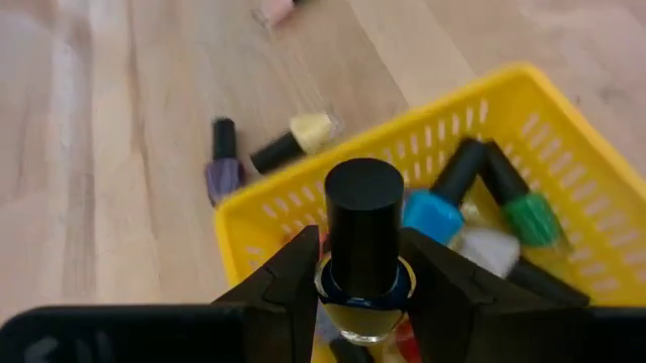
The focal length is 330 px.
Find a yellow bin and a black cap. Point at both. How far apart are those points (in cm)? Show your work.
Yellow bin: pixel (510, 109), depth: about 14.8 cm
Black cap: pixel (451, 186), depth: about 14.6 cm
Difference in the image plane: about 4.4 cm
Depth difference = 14.8 - 14.6 = 0.2 cm
Straight-line distance = sqrt(difference in the image plane^2 + depth difference^2) = sqrt(4.4^2 + 0.2^2) = 4.4 cm
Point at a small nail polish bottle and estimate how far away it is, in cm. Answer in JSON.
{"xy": [364, 278], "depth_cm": 7.2}
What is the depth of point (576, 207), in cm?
13.4
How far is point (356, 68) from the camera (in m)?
0.228
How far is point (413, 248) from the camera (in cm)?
8.6
